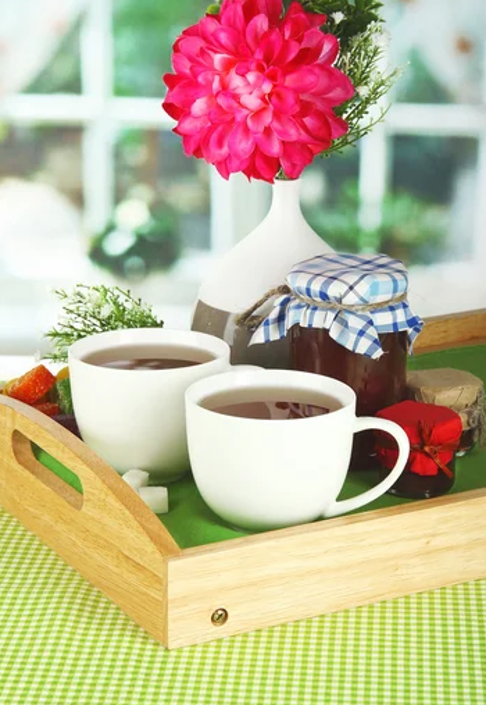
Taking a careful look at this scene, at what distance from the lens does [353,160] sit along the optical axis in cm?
354

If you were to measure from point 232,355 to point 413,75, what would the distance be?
2.47 metres

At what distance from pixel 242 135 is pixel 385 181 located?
255 cm

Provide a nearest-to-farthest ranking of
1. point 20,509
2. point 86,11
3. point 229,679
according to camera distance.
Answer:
point 229,679 → point 20,509 → point 86,11

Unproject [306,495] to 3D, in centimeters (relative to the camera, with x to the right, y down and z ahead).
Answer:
(5, 11, 90)

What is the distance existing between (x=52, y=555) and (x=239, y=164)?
0.38 metres

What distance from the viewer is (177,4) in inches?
133

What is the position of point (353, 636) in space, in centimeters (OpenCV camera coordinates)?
(8, 20, 88)

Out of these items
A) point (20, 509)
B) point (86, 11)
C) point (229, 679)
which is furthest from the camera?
point (86, 11)

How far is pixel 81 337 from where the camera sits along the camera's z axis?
4.00ft

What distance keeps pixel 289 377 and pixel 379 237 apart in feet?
9.02

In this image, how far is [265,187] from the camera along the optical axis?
345 cm

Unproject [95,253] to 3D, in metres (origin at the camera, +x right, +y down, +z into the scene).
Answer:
(-0.45, -0.30, 3.71)

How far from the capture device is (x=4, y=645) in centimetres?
85

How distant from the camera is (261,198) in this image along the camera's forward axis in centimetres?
345

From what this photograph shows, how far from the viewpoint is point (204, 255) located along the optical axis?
362 cm

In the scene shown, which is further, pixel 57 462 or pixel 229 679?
pixel 57 462

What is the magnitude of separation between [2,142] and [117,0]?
1.77 feet

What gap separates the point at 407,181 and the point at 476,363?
7.59ft

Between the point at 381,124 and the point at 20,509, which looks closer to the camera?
the point at 20,509

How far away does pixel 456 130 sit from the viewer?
3586 mm

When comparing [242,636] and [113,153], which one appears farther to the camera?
[113,153]

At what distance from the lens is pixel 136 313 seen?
47.6 inches
